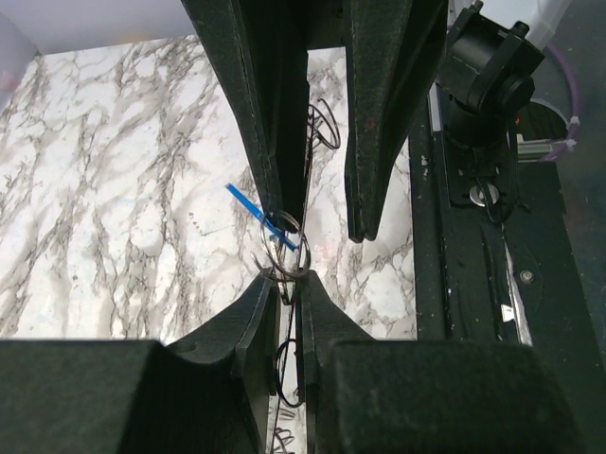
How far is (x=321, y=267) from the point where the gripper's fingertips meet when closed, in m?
0.263

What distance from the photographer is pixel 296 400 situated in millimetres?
354

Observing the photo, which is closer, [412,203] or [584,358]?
[584,358]

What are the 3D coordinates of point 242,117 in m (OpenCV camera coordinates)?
(-0.019, -0.034, 0.111)

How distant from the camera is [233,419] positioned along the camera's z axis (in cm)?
6.2

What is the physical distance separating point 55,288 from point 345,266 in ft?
1.208

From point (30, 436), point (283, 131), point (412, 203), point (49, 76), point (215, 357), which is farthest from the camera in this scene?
point (49, 76)

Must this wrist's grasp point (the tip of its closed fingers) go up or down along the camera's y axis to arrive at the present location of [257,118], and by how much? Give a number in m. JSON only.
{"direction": "up", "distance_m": 0.052}

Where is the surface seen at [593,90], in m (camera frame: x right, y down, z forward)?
(0.347, -0.171, 0.443)

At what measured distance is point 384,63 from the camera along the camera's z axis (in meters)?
0.094

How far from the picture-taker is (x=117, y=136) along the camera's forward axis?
1.877 ft

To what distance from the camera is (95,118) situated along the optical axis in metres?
0.603

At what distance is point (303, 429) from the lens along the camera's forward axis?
342 millimetres

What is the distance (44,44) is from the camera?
73.3cm

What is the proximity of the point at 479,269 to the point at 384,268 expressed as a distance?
0.313 ft

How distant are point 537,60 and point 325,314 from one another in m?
0.349

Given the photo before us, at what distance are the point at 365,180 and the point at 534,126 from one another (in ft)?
1.421

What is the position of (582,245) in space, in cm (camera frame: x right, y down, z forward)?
(27.7, 1.4, 36.7)

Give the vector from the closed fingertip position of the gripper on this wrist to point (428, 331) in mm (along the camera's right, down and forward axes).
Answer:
(128, 80, 216)

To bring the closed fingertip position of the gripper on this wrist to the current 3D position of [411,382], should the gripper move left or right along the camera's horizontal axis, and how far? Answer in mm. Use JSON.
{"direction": "right", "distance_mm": 16}

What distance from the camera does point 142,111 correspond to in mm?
588

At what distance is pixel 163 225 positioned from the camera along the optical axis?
47.8cm

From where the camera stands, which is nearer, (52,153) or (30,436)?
(30,436)

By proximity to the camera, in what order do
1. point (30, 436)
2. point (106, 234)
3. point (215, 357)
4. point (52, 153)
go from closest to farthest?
point (30, 436), point (215, 357), point (106, 234), point (52, 153)

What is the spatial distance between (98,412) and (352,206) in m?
0.093

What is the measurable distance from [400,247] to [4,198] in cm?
58.9

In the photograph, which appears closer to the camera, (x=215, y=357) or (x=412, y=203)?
(x=215, y=357)
